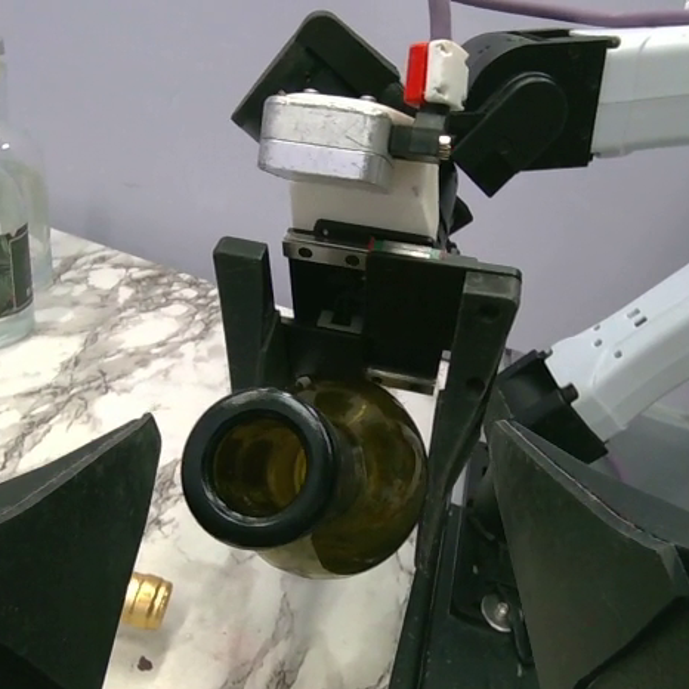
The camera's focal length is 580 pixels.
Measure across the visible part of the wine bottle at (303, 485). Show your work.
True span ≈ 7.0 cm
Endpoints: (303, 380), (303, 575)
Apparent span = 575 - 380 = 195 px
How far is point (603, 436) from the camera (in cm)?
39.1
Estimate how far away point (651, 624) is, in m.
0.071
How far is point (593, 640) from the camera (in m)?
0.088
